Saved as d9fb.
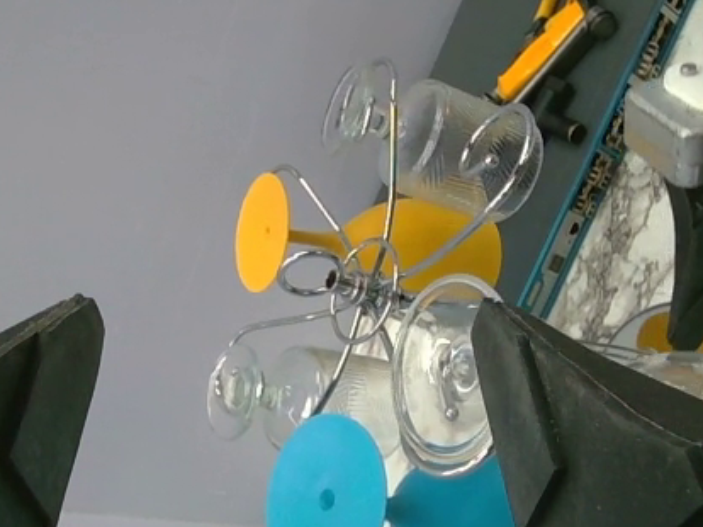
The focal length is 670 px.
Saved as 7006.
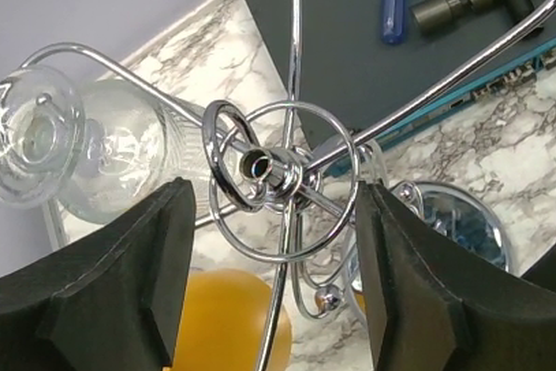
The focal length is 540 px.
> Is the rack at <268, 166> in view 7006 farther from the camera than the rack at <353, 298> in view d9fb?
no
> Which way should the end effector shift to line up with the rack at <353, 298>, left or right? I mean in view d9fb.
right
